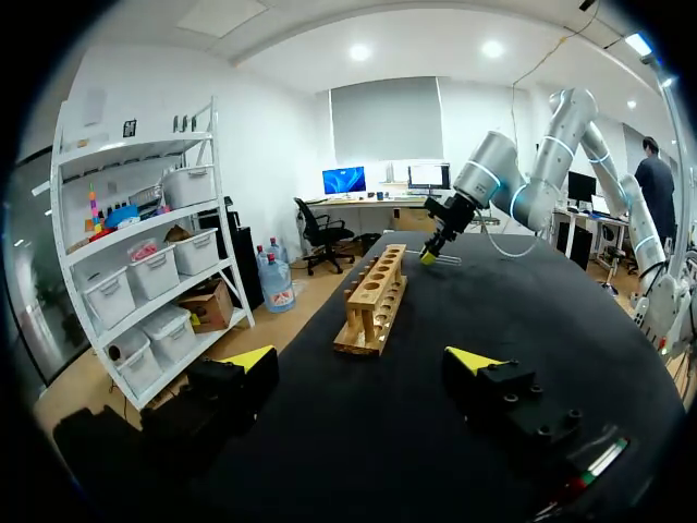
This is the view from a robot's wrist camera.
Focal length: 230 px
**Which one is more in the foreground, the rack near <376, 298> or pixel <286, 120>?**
The rack near <376, 298>

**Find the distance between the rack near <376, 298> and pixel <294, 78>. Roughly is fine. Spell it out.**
Three hundred eleven centimetres

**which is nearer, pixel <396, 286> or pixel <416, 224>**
Pixel <396, 286>

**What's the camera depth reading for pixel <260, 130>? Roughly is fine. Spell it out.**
Two hundred three centimetres

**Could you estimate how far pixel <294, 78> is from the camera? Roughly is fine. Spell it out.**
Two hundred nine centimetres

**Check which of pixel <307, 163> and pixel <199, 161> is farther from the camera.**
Pixel <307, 163>

